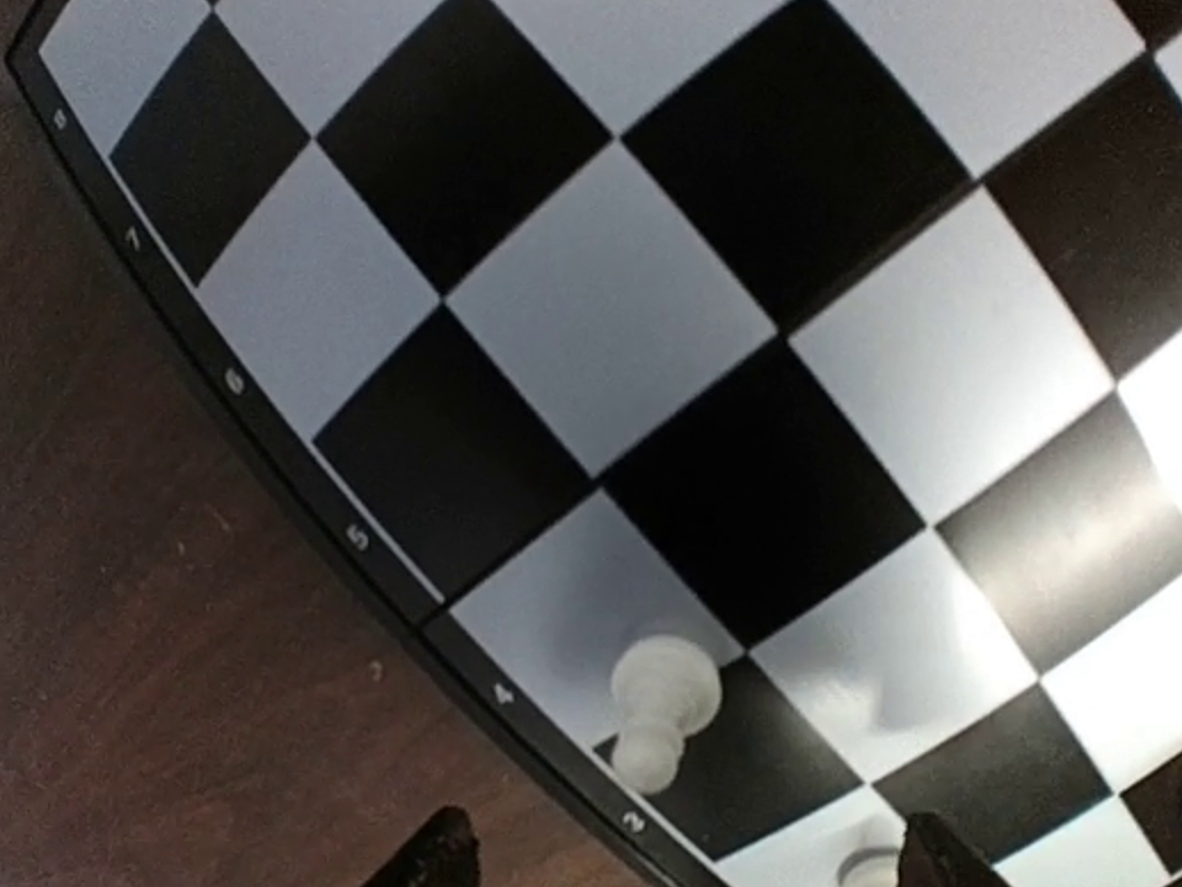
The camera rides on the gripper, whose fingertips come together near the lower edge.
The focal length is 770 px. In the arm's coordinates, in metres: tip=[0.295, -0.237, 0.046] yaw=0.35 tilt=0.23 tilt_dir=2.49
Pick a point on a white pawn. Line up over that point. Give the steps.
White pawn: at (668, 682)
Going straight down, the gripper lands at: (706, 760)
Gap right in the picture ≈ -0.006 m
Gap up in the picture ≈ 0.017 m
Picture right, in the arm's axes = (cos(yaw), sin(yaw)) = (cos(0.35), sin(0.35)) = (0.939, 0.343)
Picture up, in the arm's axes = (-sin(yaw), cos(yaw)) = (-0.343, 0.939)
Move = gap right × picture right + gap up × picture up = -0.006 × (0.939, 0.343) + 0.017 × (-0.343, 0.939) = (-0.011, 0.014) m
Target = tip + move = (0.295, -0.237) + (-0.011, 0.014) = (0.284, -0.223) m
Distance to move = √((-0.011)² + 0.014²) = 0.018 m
Lined up before moving (within 0.02 m)? 0.018 < 0.02, so yes
